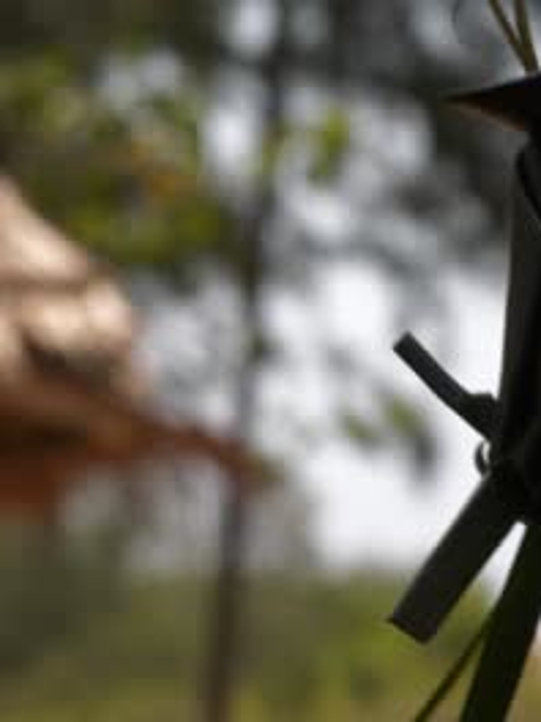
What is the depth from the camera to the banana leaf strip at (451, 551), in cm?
98.3
